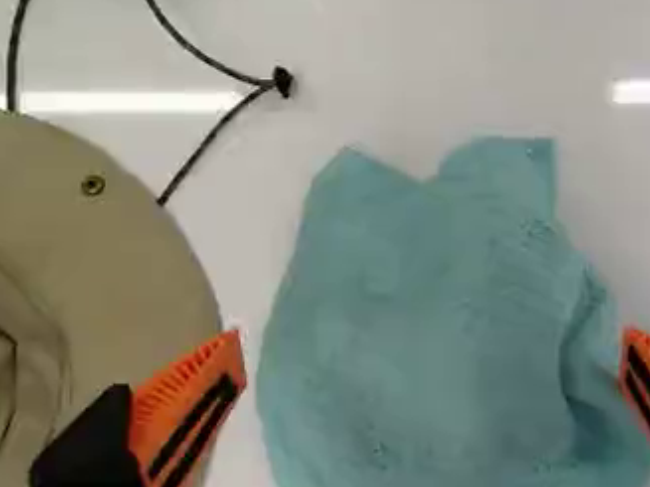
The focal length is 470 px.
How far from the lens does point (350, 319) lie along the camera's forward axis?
23.4 cm

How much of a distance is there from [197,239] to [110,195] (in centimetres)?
5.8

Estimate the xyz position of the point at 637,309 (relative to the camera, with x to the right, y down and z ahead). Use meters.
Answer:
(0.164, 0.035, 0.226)

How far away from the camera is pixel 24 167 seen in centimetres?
32.6

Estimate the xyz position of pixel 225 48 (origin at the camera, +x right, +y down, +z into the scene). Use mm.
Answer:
(-57, -117, 301)

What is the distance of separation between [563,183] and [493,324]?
98mm

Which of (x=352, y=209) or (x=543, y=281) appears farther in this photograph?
(x=352, y=209)

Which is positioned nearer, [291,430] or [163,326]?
[291,430]

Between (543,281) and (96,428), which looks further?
(543,281)

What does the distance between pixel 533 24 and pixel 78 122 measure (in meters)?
0.280

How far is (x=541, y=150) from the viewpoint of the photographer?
0.791ft

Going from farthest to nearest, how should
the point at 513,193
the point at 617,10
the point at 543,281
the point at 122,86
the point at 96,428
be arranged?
the point at 122,86 > the point at 617,10 > the point at 513,193 > the point at 543,281 > the point at 96,428

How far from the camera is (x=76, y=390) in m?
0.283

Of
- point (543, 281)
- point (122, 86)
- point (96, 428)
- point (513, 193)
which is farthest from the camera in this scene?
point (122, 86)

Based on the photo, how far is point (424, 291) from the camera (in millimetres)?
221

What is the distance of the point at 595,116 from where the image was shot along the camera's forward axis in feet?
0.791

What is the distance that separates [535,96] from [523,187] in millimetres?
68

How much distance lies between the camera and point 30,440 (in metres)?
0.270

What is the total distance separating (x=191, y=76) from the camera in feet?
1.001

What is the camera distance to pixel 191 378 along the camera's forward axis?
0.520 ft

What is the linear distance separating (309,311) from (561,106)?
0.585ft

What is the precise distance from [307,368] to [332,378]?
1.6cm

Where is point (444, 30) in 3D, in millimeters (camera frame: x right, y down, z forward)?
(69, -125, 269)
